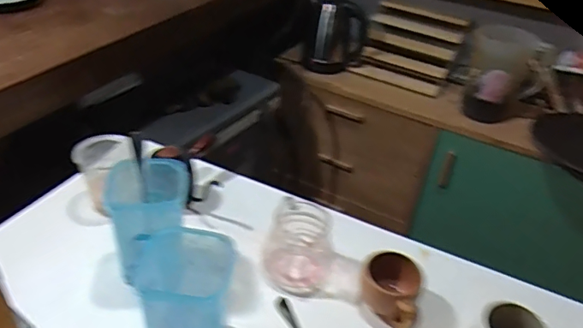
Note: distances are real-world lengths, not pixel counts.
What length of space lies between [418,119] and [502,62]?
0.902 ft

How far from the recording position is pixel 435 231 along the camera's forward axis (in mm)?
1519

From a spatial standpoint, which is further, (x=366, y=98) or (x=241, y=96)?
(x=366, y=98)

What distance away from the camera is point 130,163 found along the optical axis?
65.4cm

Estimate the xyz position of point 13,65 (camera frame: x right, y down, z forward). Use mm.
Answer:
(-442, -156, 773)

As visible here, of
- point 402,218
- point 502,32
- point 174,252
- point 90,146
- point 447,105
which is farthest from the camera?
point 402,218

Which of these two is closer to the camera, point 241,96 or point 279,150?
point 241,96

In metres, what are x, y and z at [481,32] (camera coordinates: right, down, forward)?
(0.503, -0.347, 1.316)

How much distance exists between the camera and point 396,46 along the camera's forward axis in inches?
62.54

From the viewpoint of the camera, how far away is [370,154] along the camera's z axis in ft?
5.235

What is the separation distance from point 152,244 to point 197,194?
22.0 centimetres

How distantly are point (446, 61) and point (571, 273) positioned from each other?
70.5cm

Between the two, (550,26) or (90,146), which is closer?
(90,146)

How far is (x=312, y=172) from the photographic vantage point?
1.645 m

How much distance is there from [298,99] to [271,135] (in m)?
0.130

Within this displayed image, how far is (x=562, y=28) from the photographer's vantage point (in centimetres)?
145.6

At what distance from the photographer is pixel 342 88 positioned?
1.569 m

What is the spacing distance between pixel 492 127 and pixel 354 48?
0.483m

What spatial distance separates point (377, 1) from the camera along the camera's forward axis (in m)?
1.618

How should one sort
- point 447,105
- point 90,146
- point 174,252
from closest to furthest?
1. point 174,252
2. point 90,146
3. point 447,105

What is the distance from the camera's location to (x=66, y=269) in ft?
2.290

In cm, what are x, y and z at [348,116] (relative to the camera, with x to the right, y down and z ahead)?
(17.8, -14.6, 153.2)

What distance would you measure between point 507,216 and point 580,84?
42.7 centimetres
